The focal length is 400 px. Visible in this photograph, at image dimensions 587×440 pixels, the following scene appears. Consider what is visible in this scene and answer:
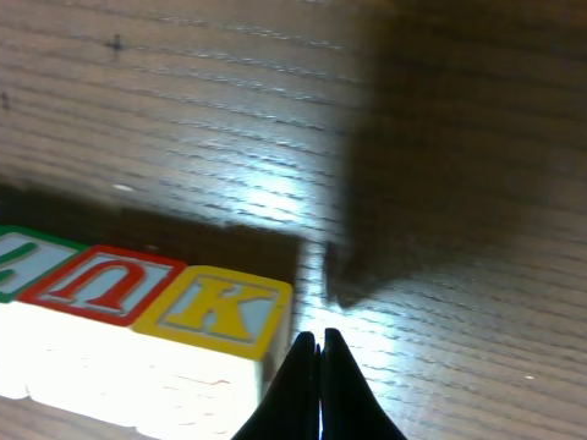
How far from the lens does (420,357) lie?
105 mm

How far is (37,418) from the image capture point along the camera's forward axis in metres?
0.158

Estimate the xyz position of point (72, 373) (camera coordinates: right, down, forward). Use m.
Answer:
(-0.050, 0.035, 0.092)

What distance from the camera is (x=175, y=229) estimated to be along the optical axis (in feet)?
0.356

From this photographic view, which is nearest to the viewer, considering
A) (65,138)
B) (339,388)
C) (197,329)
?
(339,388)

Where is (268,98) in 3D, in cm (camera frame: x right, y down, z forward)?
(-0.5, -2.7, 8.9)

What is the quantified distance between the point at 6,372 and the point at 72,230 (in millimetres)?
39

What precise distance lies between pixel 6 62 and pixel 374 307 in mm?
112

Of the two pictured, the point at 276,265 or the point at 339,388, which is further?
the point at 276,265

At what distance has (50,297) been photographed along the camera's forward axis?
0.091 metres

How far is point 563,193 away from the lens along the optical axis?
3.18 inches

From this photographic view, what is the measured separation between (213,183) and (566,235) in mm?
83

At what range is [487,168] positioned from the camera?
0.272ft

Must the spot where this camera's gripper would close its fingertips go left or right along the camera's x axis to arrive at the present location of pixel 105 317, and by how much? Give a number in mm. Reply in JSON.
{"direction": "left", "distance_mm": 45}

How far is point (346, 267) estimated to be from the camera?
100mm

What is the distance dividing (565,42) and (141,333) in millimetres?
101

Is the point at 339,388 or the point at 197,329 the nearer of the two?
the point at 339,388

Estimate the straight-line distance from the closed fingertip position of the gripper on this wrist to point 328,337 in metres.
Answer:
0.013

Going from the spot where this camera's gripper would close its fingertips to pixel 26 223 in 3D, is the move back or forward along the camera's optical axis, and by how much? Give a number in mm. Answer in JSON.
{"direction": "forward", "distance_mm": 26}

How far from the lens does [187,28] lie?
88mm

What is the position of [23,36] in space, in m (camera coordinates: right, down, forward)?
(-0.065, -0.045, 0.098)

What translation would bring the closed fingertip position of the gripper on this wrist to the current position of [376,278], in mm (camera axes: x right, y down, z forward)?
(17, -20, 4)

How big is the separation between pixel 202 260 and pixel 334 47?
6.4 centimetres

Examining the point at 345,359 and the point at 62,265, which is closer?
the point at 345,359

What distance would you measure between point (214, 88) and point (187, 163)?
0.020m

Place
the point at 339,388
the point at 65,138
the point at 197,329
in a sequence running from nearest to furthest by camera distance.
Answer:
1. the point at 339,388
2. the point at 197,329
3. the point at 65,138

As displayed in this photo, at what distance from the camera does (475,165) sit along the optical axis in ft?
0.273
